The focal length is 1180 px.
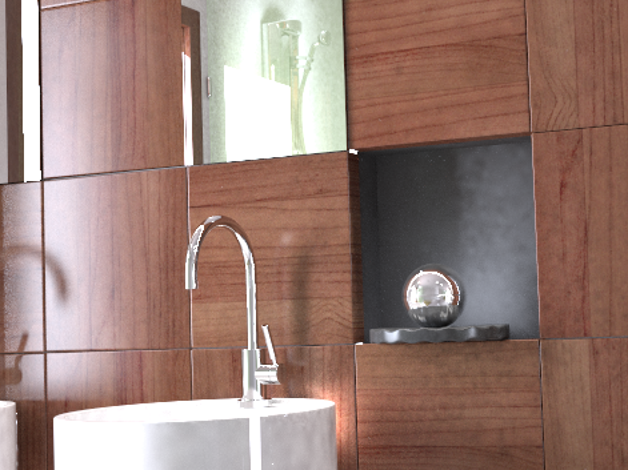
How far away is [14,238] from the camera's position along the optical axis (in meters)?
2.28

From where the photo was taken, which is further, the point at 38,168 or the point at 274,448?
the point at 38,168

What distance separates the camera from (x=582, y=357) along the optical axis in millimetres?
1744

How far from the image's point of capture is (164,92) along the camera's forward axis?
2131 millimetres

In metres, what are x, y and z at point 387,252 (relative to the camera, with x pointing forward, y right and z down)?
(2.04, 0.13, 0.03)

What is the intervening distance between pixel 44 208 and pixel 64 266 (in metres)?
0.12

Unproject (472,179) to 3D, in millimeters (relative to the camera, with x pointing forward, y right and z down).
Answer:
(1967, 266, -94)

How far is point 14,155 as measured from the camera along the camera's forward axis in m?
2.28

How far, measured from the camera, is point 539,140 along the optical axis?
179 centimetres

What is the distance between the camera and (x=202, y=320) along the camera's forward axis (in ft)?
6.80

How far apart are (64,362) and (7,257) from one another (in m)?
0.24

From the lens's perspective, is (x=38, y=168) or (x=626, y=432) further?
(x=38, y=168)

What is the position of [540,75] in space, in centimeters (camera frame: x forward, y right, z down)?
(180, 35, -25)

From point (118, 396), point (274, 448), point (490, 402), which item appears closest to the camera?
point (274, 448)

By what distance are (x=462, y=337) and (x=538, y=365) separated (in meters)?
0.13

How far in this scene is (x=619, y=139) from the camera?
1.73 metres

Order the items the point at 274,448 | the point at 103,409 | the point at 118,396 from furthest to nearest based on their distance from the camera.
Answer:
the point at 118,396
the point at 103,409
the point at 274,448

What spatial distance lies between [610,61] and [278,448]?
749 millimetres

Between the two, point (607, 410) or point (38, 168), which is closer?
point (607, 410)

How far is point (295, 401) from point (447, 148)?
0.49 m

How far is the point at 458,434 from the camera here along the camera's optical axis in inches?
72.2

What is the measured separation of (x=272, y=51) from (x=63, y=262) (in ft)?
1.86

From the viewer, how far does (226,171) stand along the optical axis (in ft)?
6.77
